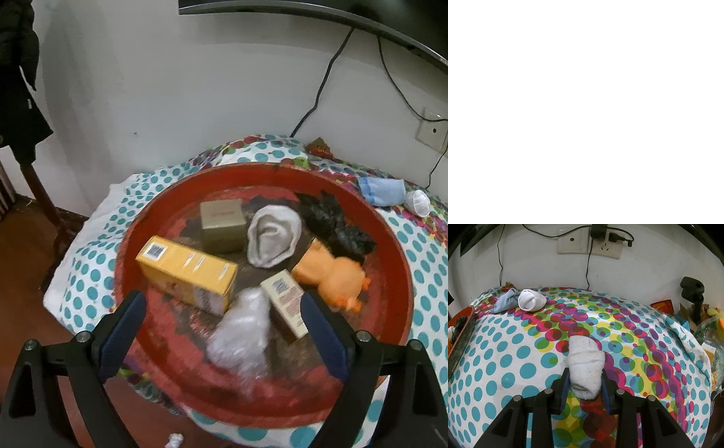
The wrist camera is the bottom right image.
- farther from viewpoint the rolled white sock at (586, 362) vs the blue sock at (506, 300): blue sock
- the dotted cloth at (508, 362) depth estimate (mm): 129
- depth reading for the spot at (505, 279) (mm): 283
